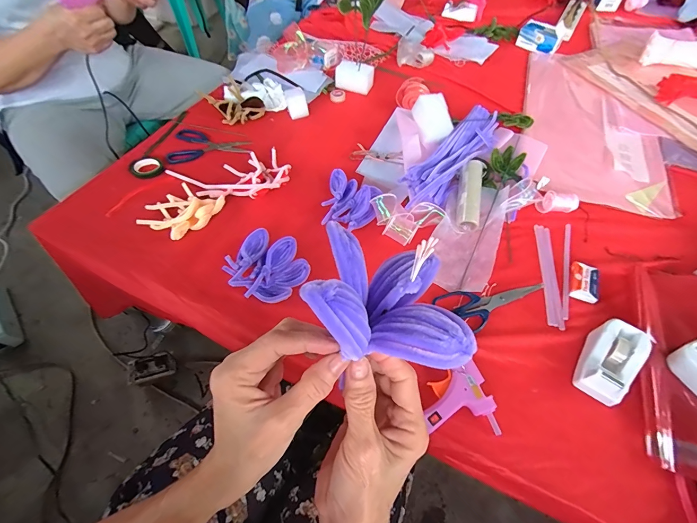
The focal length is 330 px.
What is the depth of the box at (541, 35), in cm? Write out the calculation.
Edge pixels: (518, 32), (560, 42)
Real size ~ 12.0 cm
Size in the image = sqrt((560 - 518)**2 + (42 - 32)**2) = 43 px
Depth = focal length * real size / size in the image = 330 * 12.0 / 43 = 92.1 cm
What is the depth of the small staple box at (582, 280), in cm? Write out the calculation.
Edge pixels: (584, 263), (584, 302)
Real size ~ 6.0 cm
Size in the image = 302 - 263 = 39 px
Depth = focal length * real size / size in the image = 330 * 6.0 / 39 = 50.8 cm
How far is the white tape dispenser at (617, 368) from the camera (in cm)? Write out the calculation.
Edge pixels: (631, 325), (589, 395)
Real size ~ 10.7 cm
Size in the image = sqrt((631 - 589)**2 + (395 - 325)**2) = 82 px
Depth = focal length * real size / size in the image = 330 * 10.7 / 82 = 43.1 cm
